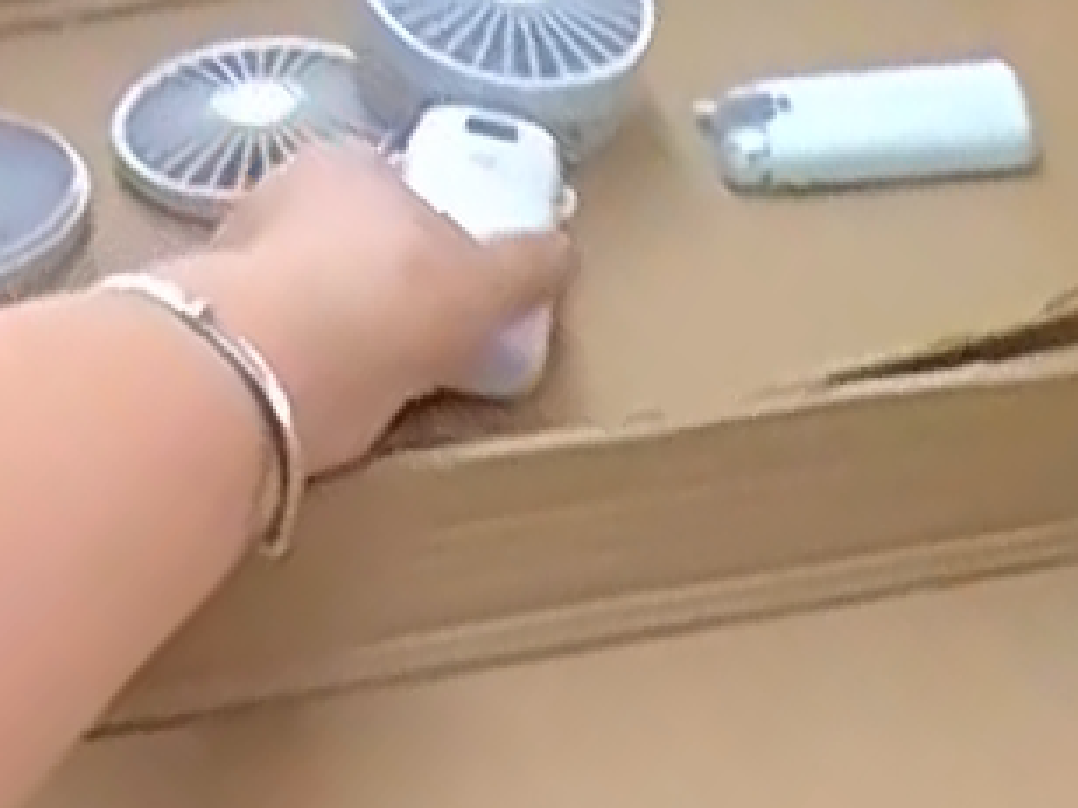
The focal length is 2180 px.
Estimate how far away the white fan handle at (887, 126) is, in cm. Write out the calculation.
Edge pixels: (709, 143), (1033, 114)
Physical span: about 9.8 cm
Span in pixels = sqrt((1033 - 709)^2 + (143 - 114)^2) = 325 px
Distance from the camera = focal length * physical span / span in pixels = 2180 * 9.8 / 325 = 65.7 cm
